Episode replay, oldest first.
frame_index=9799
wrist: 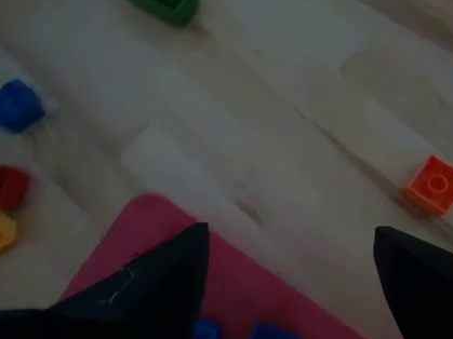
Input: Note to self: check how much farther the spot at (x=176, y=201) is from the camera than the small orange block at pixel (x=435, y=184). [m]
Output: about 0.055 m
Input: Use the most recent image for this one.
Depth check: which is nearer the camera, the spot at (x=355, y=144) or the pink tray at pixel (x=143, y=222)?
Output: the pink tray at pixel (x=143, y=222)
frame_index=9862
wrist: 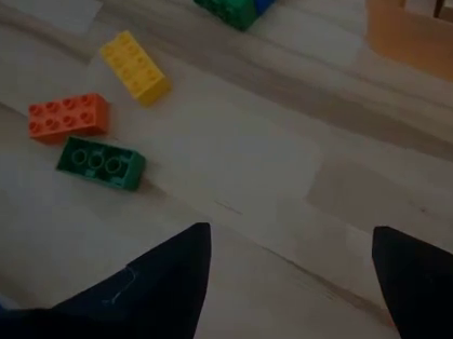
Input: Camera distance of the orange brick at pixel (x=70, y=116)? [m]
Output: about 0.314 m
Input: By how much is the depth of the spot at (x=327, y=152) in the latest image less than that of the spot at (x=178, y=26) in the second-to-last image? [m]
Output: 0.047 m
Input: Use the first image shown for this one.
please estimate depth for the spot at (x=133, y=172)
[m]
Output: about 0.302 m
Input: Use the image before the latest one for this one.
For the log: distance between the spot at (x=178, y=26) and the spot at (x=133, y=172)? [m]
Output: about 0.138 m
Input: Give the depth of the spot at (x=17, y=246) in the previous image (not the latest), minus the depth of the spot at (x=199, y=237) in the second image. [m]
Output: 0.210 m
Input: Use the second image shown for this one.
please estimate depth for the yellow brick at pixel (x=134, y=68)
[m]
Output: about 0.316 m
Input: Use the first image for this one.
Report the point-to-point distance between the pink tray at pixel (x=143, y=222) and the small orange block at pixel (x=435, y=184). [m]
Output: about 0.199 m
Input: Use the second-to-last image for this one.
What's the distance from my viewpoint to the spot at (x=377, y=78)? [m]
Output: about 0.281 m
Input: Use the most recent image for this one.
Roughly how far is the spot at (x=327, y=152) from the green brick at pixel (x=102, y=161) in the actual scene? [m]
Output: about 0.183 m
